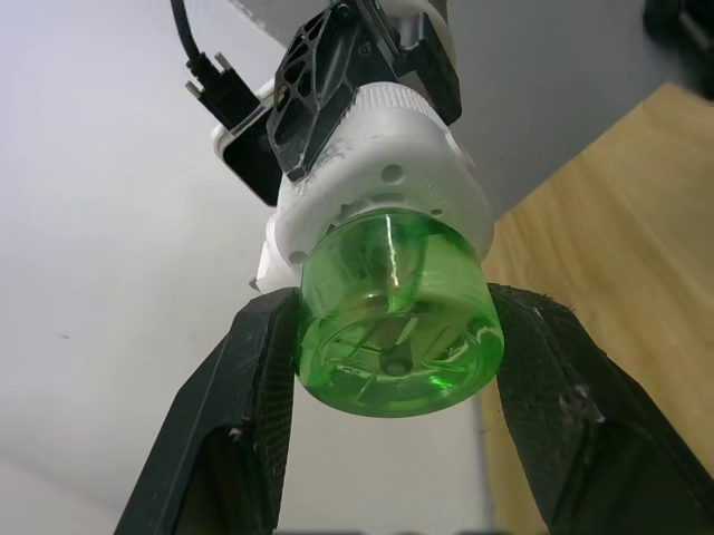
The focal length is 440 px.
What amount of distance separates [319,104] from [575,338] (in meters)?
0.08

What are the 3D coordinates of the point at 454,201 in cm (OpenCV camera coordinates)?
(2.4, -1.5, 10.4)

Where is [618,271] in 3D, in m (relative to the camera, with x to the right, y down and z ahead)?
(0.211, 0.007, 0.346)

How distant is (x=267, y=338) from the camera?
7.4 centimetres

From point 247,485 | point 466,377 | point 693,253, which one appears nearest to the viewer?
point 247,485

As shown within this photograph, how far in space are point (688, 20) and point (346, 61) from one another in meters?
1.01

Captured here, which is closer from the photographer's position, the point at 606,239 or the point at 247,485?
the point at 247,485

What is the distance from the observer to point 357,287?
90 millimetres

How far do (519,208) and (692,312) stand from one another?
280mm

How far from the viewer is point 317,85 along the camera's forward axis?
4.54 inches

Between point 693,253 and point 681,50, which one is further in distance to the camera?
point 681,50

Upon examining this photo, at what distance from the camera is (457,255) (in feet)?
0.31

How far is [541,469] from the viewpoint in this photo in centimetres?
7.3

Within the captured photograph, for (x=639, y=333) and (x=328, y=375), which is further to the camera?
(x=639, y=333)

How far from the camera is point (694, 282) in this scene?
0.28 meters

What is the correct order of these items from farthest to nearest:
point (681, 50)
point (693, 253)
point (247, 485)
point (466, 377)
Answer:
point (681, 50) > point (693, 253) > point (466, 377) > point (247, 485)

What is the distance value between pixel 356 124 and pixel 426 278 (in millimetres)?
41

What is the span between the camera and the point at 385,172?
0.328 ft

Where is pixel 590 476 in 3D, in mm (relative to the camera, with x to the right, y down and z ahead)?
(35, 31, 63)

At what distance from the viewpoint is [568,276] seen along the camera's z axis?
39.3 cm

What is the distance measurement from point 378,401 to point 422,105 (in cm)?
7.2

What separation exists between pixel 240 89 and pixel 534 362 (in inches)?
6.42

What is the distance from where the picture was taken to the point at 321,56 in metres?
0.12
